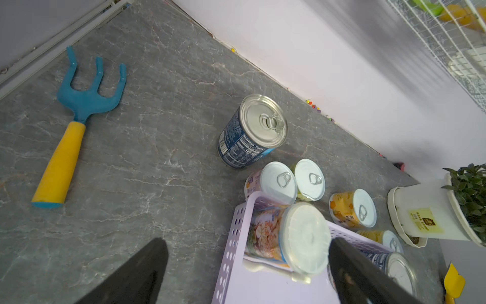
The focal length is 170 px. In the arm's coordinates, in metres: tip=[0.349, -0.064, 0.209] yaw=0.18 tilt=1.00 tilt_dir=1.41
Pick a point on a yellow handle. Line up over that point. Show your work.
Yellow handle: at (49, 196)
Where the gripper would land: (184, 240)
Gap right in the image ≈ -0.155 m
Gap up in the image ≈ 0.043 m
Image right, in the arm's axes = (cos(yaw), sin(yaw)) = (cos(0.18), sin(0.18)) = (0.984, 0.179)
Image up, in the arm's axes = (-sin(yaw), cos(yaw)) = (-0.179, 0.984)
Move = gap right × image right + gap up × image up = -0.155 × (0.984, 0.179) + 0.043 × (-0.179, 0.984) = (-0.160, 0.015) m
New position = tip + move = (0.349, -0.064) + (-0.160, 0.015) = (0.189, -0.049) m
Distance to move = √((-0.160)² + 0.015²) = 0.161 m
Lined up to begin with (within 0.02 m)? 0.161 ≥ 0.02, so no
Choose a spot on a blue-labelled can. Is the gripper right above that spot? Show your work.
Blue-labelled can: at (254, 133)
Where the gripper would land: (184, 240)
Gap right in the image ≈ 0.059 m
Gap up in the image ≈ 0.129 m
Image right, in the arm's axes = (cos(yaw), sin(yaw)) = (cos(0.18), sin(0.18)) = (0.984, 0.179)
Image up, in the arm's axes = (-sin(yaw), cos(yaw)) = (-0.179, 0.984)
Move = gap right × image right + gap up × image up = 0.059 × (0.984, 0.179) + 0.129 × (-0.179, 0.984) = (0.035, 0.137) m
New position = tip + move = (0.349, -0.064) + (0.035, 0.137) = (0.384, 0.073) m
Distance to move = √(0.035² + 0.137²) = 0.141 m
Lined up (within 0.02 m)? 0.141 ≥ 0.02, so no
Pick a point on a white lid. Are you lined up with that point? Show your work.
White lid: at (304, 235)
Where the gripper would land: (184, 240)
Gap right in the image ≈ 0.097 m
Gap up in the image ≈ 0.006 m
Image right, in the arm's axes = (cos(yaw), sin(yaw)) = (cos(0.18), sin(0.18)) = (0.984, 0.179)
Image up, in the arm's axes = (-sin(yaw), cos(yaw)) = (-0.179, 0.984)
Move = gap right × image right + gap up × image up = 0.097 × (0.984, 0.179) + 0.006 × (-0.179, 0.984) = (0.094, 0.023) m
New position = tip + move = (0.349, -0.064) + (0.094, 0.023) = (0.443, -0.041) m
Distance to move = √(0.094² + 0.023²) = 0.097 m
Lined up (within 0.02 m)? 0.097 ≥ 0.02, so no
